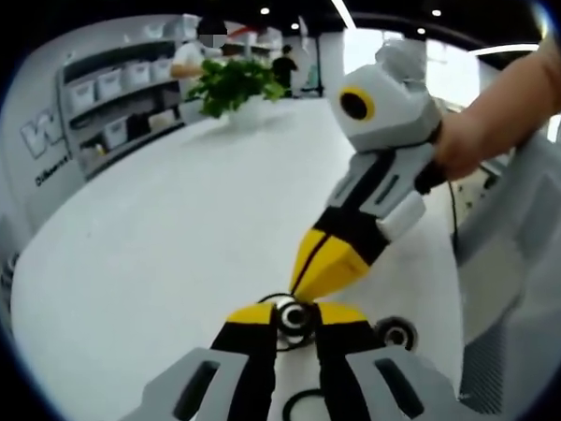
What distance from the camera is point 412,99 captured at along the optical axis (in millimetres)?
90

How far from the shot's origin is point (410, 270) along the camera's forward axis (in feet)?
0.55

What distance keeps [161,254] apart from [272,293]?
162 mm

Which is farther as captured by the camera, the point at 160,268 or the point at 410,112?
the point at 160,268

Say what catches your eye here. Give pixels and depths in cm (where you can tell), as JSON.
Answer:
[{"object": "thin black rubber ring", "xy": [273, 299]}, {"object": "small metal wheel", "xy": [294, 320], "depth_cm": 13.2}]

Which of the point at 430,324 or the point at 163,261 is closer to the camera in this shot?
the point at 430,324

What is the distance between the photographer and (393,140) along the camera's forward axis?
0.393 feet

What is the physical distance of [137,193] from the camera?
1.281ft

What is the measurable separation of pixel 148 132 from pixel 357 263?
7.794 feet

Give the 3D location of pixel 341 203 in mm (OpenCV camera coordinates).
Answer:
(44, -5, 138)

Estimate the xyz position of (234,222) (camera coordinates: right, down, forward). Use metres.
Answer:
(-0.063, 0.016, 0.263)

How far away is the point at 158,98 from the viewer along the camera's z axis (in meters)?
1.88

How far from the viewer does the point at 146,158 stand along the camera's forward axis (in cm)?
63.6

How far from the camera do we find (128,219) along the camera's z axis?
304mm

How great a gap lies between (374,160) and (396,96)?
0.06 metres

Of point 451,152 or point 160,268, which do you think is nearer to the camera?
point 451,152

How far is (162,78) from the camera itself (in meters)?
1.52

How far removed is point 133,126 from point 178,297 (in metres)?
2.25
